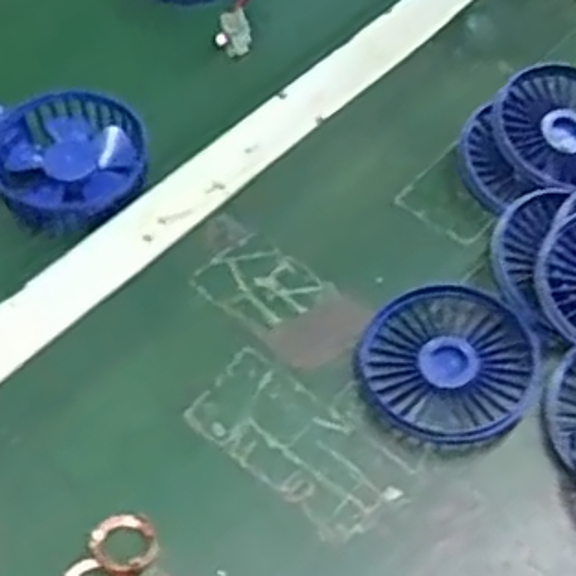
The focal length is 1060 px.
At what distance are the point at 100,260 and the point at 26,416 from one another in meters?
0.099

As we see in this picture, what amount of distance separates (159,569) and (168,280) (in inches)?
6.10

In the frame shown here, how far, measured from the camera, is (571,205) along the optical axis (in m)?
0.567

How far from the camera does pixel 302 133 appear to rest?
636mm

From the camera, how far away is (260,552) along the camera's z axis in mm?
486

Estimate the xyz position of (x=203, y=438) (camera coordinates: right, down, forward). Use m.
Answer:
(-0.040, 0.072, 0.518)

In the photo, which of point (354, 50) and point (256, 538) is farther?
point (354, 50)

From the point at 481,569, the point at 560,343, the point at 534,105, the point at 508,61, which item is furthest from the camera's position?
the point at 508,61

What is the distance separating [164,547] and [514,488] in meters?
0.165

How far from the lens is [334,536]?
0.491 meters

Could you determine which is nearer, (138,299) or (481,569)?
(481,569)

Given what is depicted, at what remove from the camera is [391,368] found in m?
0.530

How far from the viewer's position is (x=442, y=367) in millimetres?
528

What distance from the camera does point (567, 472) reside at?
1.668 ft

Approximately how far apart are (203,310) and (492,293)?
5.90 inches

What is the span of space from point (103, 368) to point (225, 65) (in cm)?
25.3

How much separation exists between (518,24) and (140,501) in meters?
0.393

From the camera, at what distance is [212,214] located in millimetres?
589

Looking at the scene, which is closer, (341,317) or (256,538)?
(256,538)

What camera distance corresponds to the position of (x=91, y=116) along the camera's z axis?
0.640 m

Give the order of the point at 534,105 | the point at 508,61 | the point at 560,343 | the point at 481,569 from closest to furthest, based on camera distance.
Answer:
the point at 481,569
the point at 560,343
the point at 534,105
the point at 508,61

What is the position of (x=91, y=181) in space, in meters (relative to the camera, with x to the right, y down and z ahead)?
(-0.112, -0.061, 0.611)

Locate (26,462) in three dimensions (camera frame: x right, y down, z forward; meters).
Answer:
(-0.122, 0.082, 0.514)
